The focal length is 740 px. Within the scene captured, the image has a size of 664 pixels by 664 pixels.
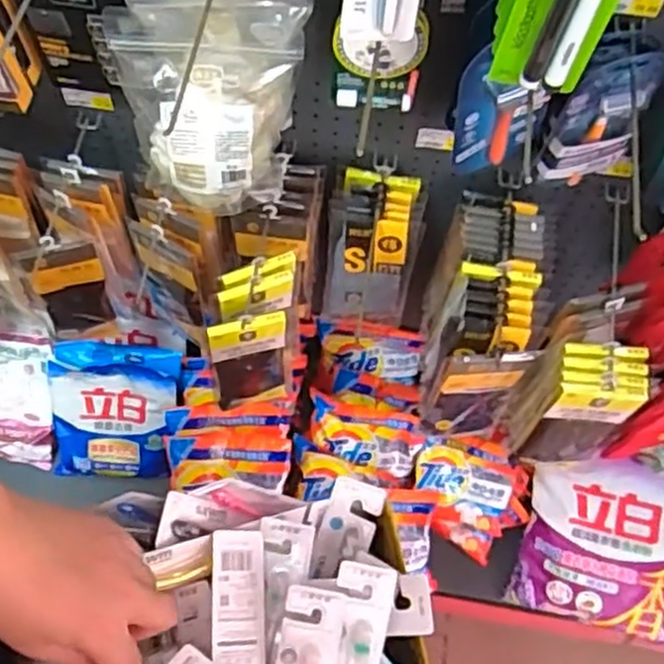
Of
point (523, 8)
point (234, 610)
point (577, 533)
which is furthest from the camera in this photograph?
point (577, 533)

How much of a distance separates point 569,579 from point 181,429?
654 mm

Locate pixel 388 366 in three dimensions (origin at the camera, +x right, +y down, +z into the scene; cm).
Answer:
(9.9, 6.0, 135.6)

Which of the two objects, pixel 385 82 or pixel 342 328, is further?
pixel 342 328

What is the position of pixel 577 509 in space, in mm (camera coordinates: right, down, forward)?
(383, 279, 1216)

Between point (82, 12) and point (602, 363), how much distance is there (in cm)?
67.5

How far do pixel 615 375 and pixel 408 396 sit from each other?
508mm

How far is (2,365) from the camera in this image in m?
1.26

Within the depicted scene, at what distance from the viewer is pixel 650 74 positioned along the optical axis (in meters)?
0.71

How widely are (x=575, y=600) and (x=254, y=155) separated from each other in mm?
876

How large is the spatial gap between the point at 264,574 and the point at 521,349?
0.41 m

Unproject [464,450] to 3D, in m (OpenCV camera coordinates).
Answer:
(0.215, 0.194, 1.256)

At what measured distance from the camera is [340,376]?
133.9 centimetres

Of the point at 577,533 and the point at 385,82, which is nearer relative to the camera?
the point at 385,82

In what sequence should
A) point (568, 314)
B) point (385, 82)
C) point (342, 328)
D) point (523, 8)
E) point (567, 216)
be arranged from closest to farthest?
point (523, 8) → point (385, 82) → point (568, 314) → point (567, 216) → point (342, 328)

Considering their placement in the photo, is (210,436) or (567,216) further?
(210,436)

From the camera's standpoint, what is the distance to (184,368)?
1.24m

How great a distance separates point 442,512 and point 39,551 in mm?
930

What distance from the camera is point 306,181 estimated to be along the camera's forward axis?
93.9 centimetres

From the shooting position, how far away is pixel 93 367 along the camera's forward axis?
122.5 cm

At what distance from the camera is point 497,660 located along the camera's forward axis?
2.02 m

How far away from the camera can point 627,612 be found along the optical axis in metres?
1.20

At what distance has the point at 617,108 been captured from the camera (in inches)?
29.21
